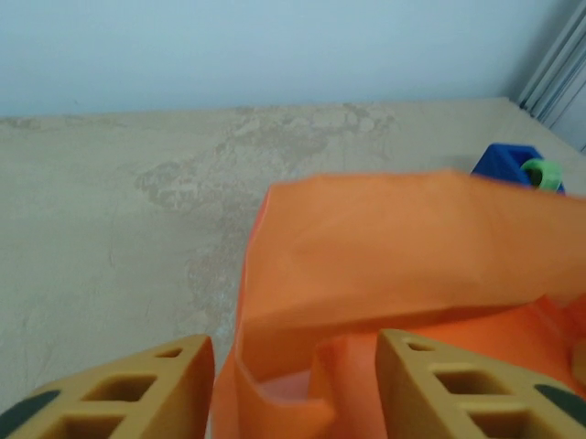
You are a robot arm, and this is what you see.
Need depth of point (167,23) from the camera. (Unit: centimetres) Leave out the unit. 45.7
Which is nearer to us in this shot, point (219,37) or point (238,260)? point (238,260)
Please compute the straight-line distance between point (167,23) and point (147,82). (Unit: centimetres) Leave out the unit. 8.6
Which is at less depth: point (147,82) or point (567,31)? point (147,82)
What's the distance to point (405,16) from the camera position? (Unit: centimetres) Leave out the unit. 55.6
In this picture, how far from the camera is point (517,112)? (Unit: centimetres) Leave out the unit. 63.7
